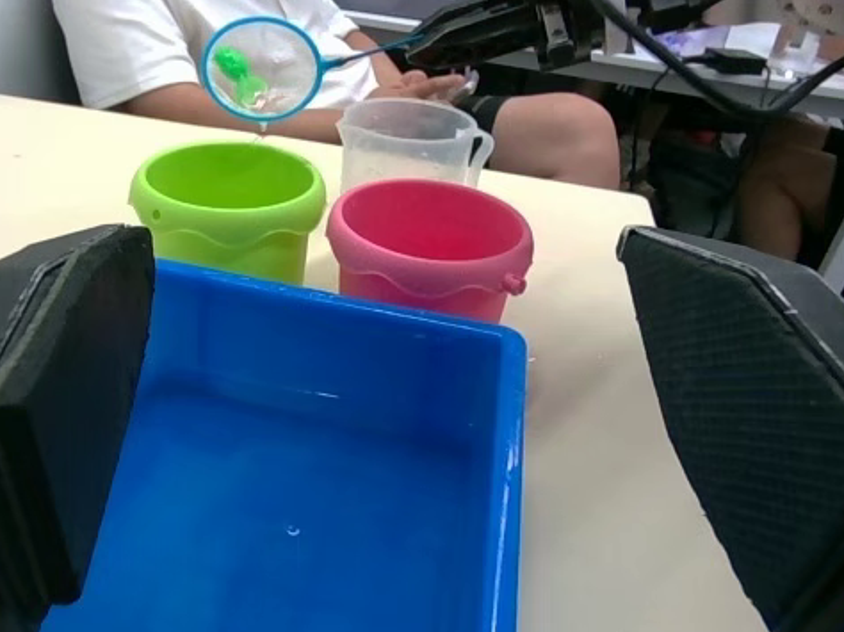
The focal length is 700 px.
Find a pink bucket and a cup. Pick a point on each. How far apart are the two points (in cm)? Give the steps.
Pink bucket: pixel (469, 271), depth ≈ 34.4 cm
Cup: pixel (408, 148), depth ≈ 42.8 cm
Gap across the image ≈ 7.9 cm
Depth gap = 42.8 − 34.4 = 8.4 cm
Distance = √(gap across the image² + depth gap²) = √(7.9² + 8.4²) = 11.5 cm
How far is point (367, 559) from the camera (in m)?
0.282
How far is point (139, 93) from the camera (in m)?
0.830
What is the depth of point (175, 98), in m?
0.837
